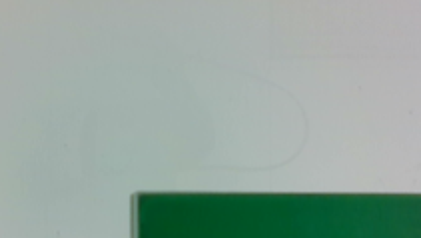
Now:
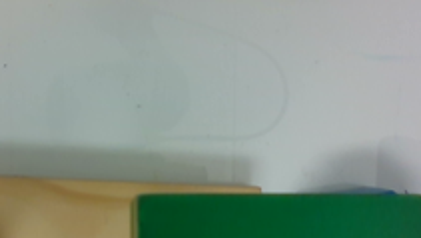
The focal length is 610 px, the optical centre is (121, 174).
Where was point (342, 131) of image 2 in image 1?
out of view
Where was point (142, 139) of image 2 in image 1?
out of view
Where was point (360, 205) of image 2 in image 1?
on the gripper
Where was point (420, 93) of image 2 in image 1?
out of view
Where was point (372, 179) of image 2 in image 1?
out of view
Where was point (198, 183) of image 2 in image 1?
out of view
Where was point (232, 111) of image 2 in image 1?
out of view
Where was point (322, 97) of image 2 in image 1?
out of view
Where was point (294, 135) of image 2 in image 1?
out of view
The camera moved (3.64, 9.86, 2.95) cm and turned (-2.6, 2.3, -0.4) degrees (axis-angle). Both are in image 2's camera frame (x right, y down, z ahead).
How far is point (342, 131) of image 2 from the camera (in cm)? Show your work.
In image 1: out of view, so can't triangulate
Depth by eye ~ 33.7 cm
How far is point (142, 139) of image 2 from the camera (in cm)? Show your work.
In image 1: out of view, so can't triangulate
Depth by eye ~ 33.0 cm
